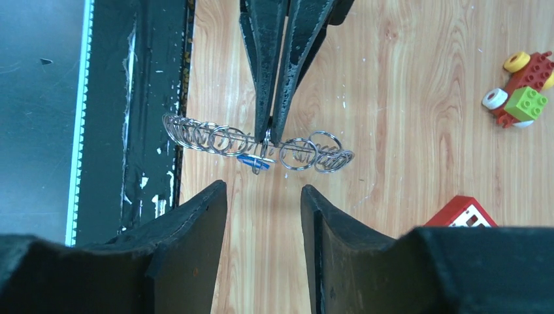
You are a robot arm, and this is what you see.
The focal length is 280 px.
Prompt: Can you tell me the distance from the gripper's fingers to the red block at 462,212?
1: 206 mm
2: 326 mm
3: 130 mm
4: 516 mm
Response: 2: 326 mm

